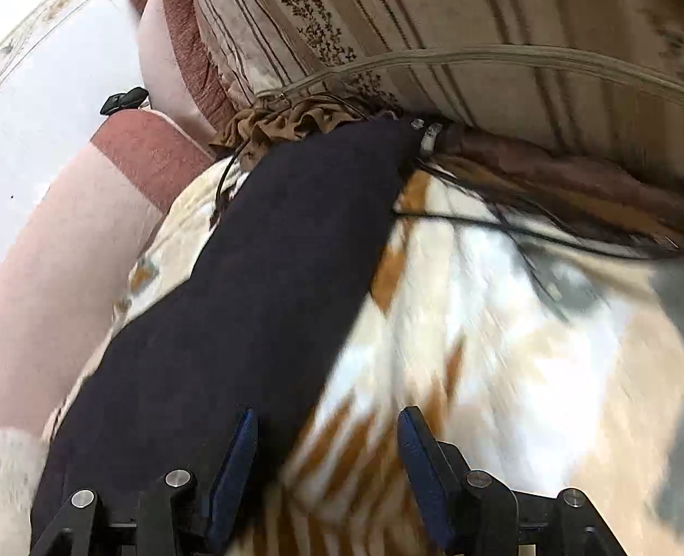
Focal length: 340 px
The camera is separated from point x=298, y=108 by 11.3 in.
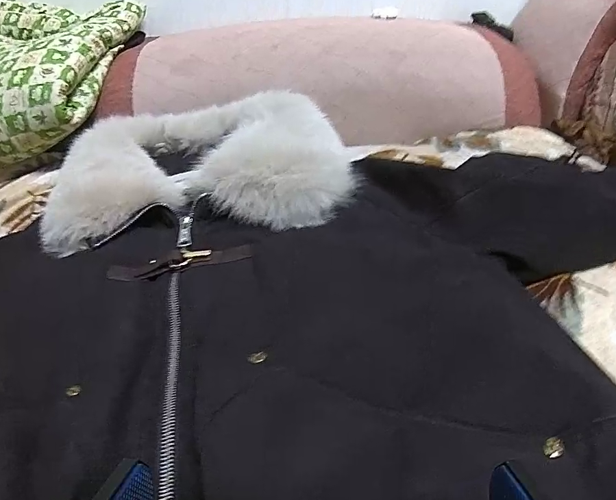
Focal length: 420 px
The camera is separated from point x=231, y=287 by 12.3 in.
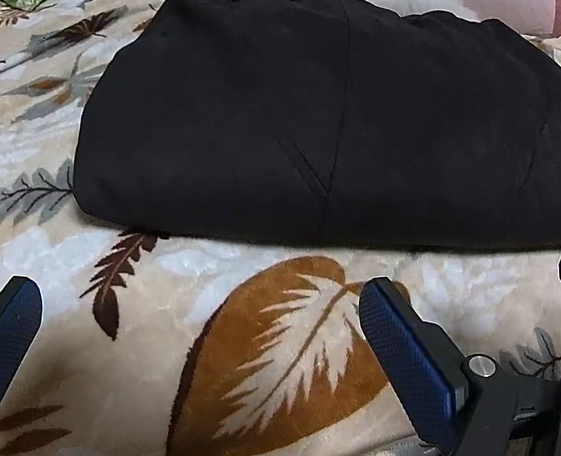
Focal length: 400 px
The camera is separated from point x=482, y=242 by 10.1 in.
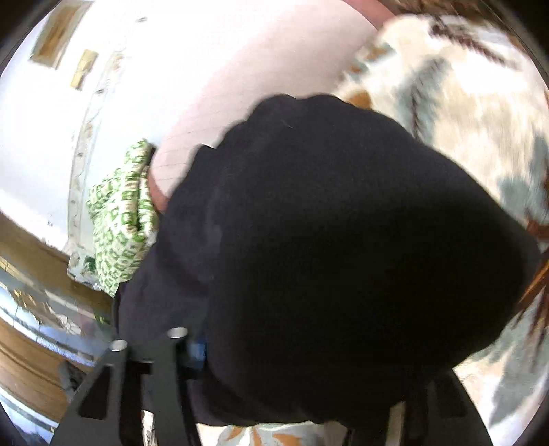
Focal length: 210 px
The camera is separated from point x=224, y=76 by 13.5 in.
